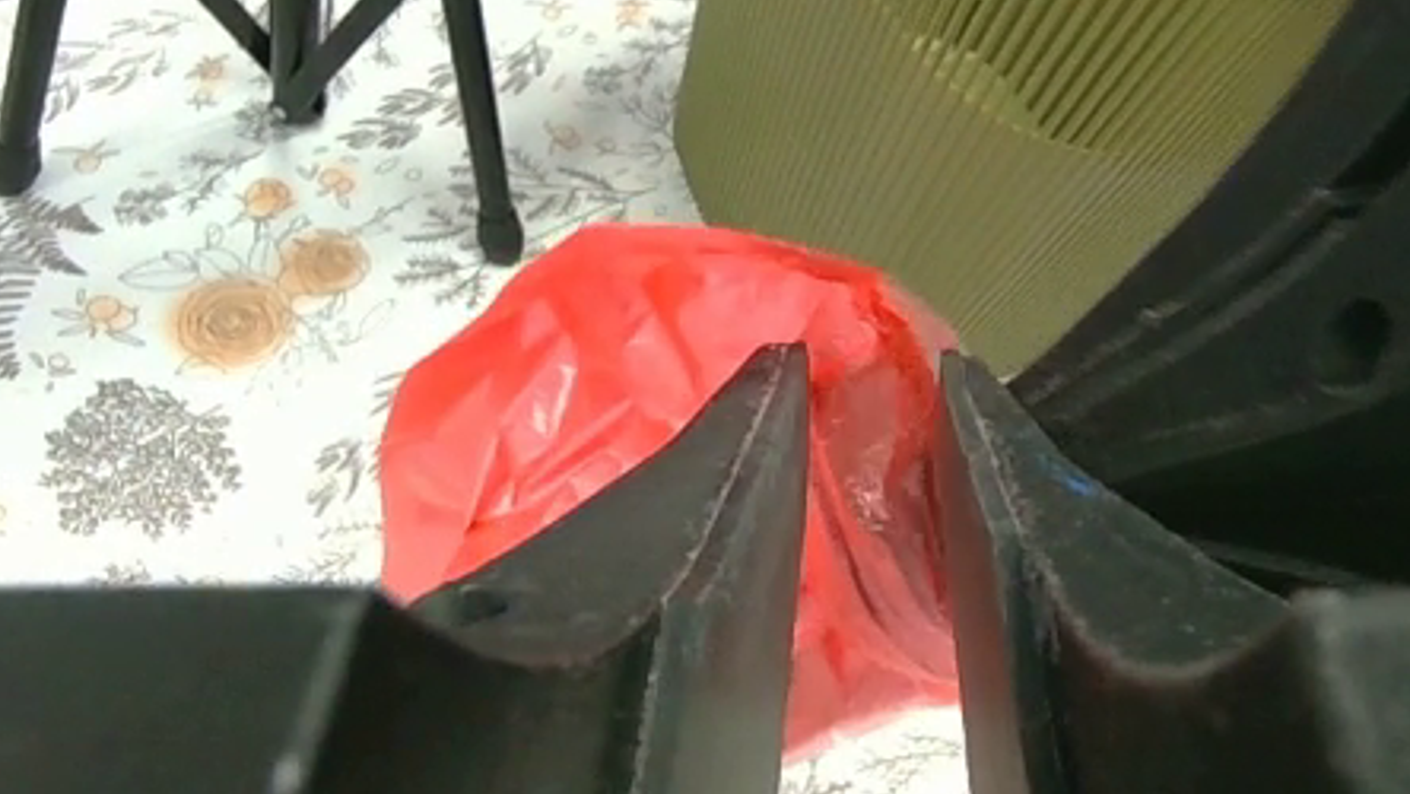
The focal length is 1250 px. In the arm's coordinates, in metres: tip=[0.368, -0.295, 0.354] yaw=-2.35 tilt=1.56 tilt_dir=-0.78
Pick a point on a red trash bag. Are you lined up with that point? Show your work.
Red trash bag: at (624, 328)
Where the gripper would land if it went straight down: (871, 378)
Error right in the image ≈ -0.028 m
Error up in the image ≈ 0.009 m
Image right, in the arm's axes = (cos(yaw), sin(yaw)) = (cos(-2.35), sin(-2.35)) = (-0.703, -0.711)
Image up, in the arm's axes = (-sin(yaw), cos(yaw)) = (0.711, -0.703)
Move = error right × image right + error up × image up = -0.028 × (-0.703, -0.711) + 0.009 × (0.711, -0.703) = (0.026, 0.014) m
New position = tip + move = (0.368, -0.295) + (0.026, 0.014) = (0.394, -0.281) m
Distance to move = √(0.026² + 0.014²) = 0.030 m
Lined up (within 0.02 m)? 0.030 ≥ 0.02, so no
